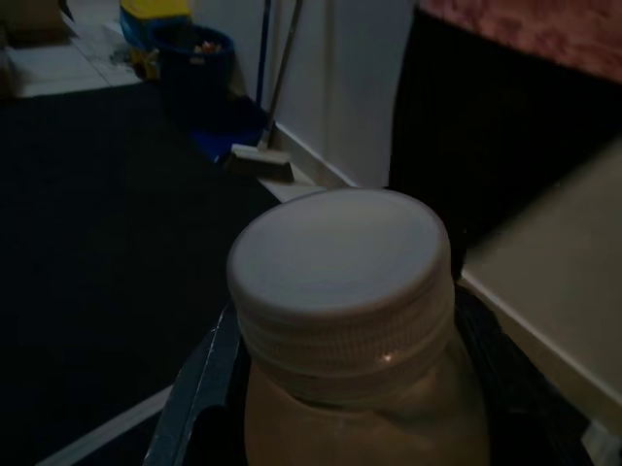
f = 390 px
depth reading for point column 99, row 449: 659mm
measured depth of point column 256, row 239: 74mm
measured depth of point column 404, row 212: 77mm
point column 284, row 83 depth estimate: 1273mm
